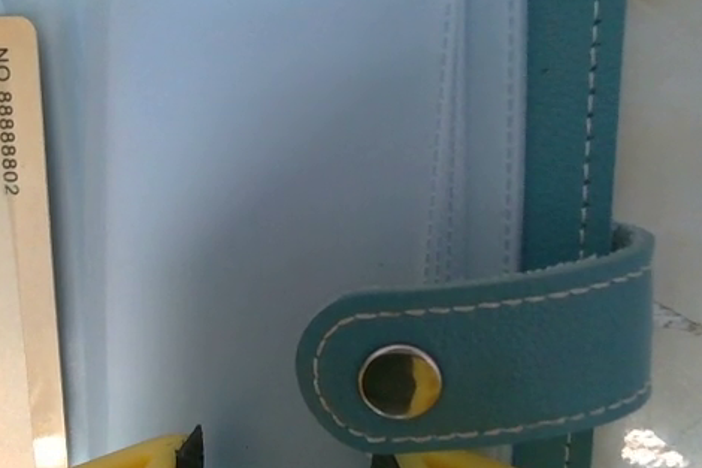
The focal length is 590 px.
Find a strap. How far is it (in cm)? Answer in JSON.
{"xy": [541, 353], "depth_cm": 6.8}
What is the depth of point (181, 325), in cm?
9.8
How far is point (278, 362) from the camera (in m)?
0.095
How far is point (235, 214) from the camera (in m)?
0.092
